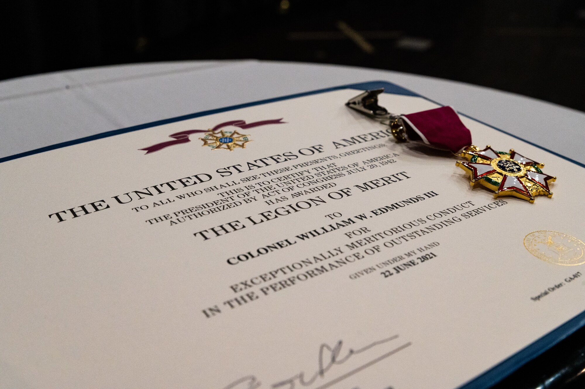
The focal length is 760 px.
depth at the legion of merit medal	38 cm
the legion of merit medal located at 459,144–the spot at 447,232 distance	7 cm
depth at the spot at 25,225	33 cm
